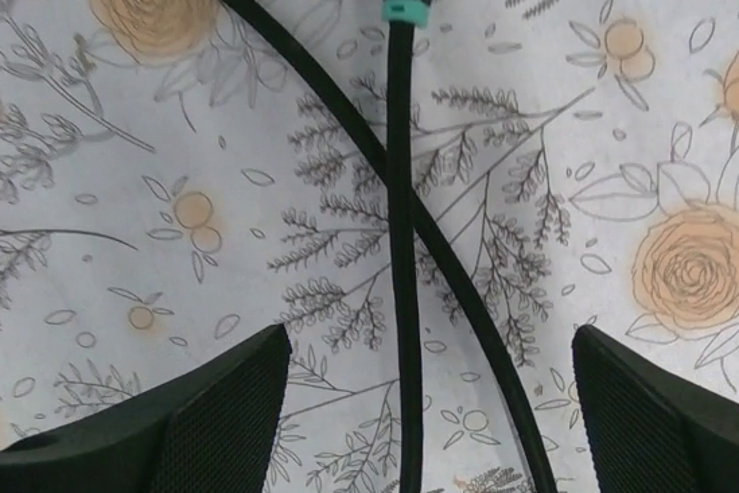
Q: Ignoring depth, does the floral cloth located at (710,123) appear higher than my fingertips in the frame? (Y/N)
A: Y
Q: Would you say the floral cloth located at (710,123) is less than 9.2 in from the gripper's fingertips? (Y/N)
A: Y
